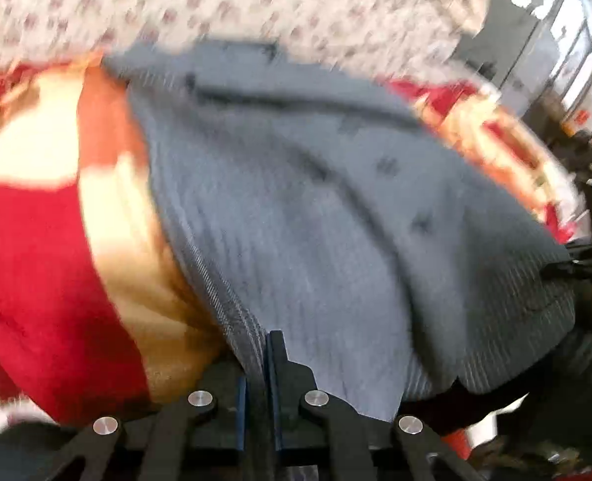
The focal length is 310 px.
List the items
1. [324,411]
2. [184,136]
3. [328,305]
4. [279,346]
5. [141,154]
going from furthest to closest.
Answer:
[184,136], [141,154], [328,305], [279,346], [324,411]

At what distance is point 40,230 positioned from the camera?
0.436 feet

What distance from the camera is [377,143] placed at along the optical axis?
0.315m

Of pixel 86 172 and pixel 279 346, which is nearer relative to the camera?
pixel 279 346

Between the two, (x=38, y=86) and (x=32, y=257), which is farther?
(x=38, y=86)

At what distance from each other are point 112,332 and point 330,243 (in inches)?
5.37

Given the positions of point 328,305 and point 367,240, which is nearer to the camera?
point 328,305

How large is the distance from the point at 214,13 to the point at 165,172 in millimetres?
462

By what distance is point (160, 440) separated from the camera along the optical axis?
0.184 ft

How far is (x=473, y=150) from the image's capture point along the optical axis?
0.554m

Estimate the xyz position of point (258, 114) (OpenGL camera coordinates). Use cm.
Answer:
(-3.3, 12.2, -27.5)

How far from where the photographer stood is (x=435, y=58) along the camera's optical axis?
2.568ft

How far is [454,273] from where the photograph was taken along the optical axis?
0.215m

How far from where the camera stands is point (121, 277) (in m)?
0.140

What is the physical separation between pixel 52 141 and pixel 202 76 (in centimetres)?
14.7

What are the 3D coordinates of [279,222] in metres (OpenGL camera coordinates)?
(-0.010, 0.011, -0.187)

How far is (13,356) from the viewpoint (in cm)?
9.4

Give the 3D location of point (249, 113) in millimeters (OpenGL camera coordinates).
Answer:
(-41, 122, -272)

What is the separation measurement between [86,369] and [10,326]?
0.050 meters

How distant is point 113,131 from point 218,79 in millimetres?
112

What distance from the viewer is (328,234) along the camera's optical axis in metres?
0.195

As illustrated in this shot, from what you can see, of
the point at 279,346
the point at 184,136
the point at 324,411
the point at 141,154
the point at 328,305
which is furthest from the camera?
the point at 184,136

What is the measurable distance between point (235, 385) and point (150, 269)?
0.292ft
